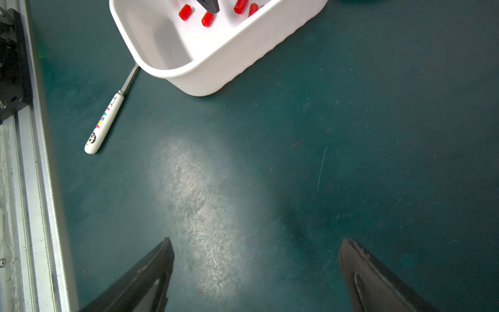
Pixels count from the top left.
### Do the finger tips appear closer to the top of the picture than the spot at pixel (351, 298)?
yes

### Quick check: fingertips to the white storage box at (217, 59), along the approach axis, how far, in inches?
5.0 in

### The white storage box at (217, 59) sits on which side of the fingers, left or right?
left

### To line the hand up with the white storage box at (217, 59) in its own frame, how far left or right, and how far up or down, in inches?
left 1.4 in, up 3.5 in

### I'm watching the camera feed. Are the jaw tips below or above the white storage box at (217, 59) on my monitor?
below

